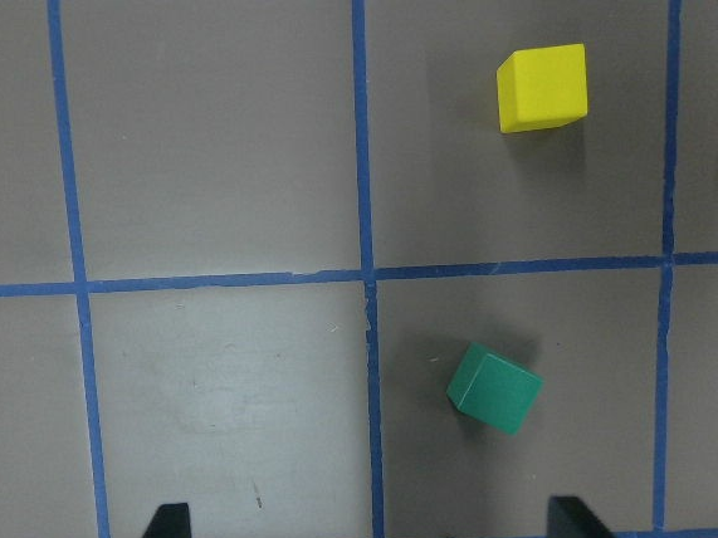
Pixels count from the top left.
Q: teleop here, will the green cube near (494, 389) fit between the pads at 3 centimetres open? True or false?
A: false
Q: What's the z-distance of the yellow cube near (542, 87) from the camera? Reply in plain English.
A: The yellow cube near (542, 87) has a depth from the camera of 41.3 centimetres.
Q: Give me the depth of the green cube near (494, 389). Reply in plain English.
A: The distance from the camera to the green cube near (494, 389) comes out to 44.1 centimetres.
